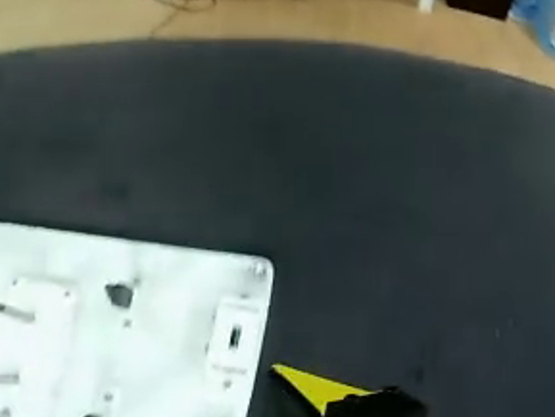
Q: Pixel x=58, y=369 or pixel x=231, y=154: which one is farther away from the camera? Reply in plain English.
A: It would be pixel x=231, y=154.
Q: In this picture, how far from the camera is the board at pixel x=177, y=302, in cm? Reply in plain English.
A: Around 26.8 cm.
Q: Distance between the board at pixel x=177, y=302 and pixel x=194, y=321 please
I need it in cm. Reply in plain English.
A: I'd say 1.8 cm.
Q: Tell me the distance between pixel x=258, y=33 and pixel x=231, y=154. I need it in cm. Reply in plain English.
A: Close to 116.7 cm.
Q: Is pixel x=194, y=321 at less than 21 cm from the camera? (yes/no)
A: No.
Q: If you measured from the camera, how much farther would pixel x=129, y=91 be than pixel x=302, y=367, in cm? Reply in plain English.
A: About 9.5 cm.
